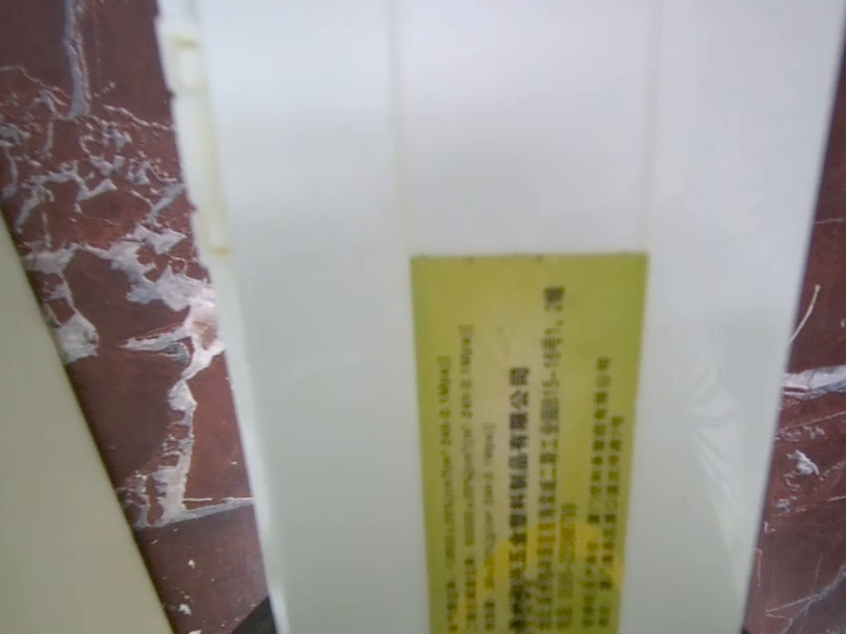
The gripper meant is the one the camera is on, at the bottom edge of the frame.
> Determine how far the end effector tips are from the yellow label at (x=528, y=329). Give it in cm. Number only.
6.7
